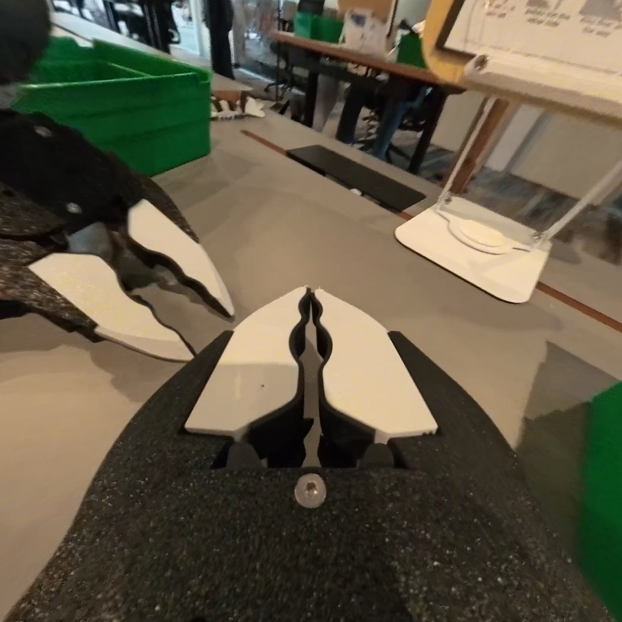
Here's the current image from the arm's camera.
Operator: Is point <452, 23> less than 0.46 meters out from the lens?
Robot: Yes
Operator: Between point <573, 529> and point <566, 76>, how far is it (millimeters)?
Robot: 348
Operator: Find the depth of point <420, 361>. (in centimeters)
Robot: 8.2
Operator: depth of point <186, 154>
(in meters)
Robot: 0.378
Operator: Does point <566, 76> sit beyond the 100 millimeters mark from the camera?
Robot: Yes
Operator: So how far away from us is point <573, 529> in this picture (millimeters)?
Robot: 150
